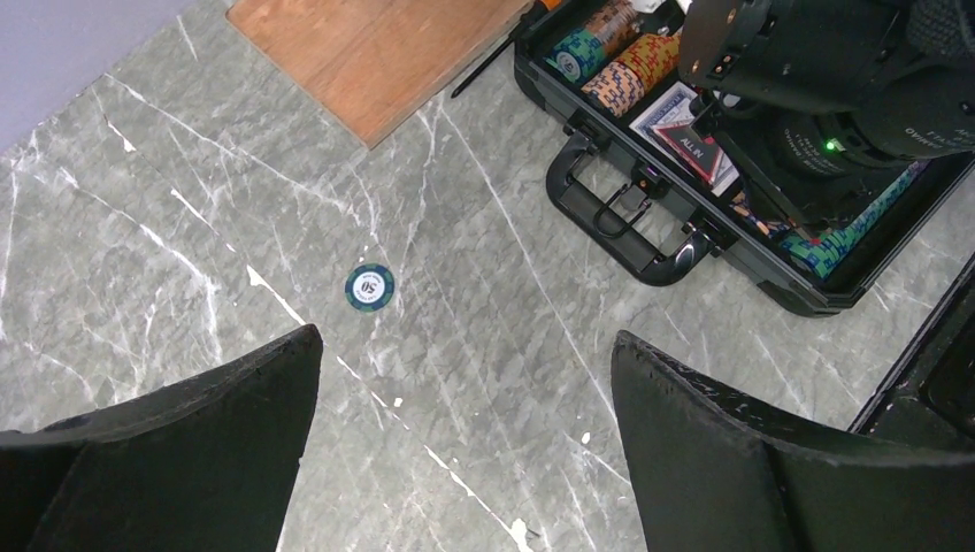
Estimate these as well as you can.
### Does the loose teal chip at (369,288) fit in 8 cm of space side to side?
Yes.

### How long would a straight line from the loose teal chip at (369,288) to the case handle at (599,217) be? No need to be exact.
19 cm.

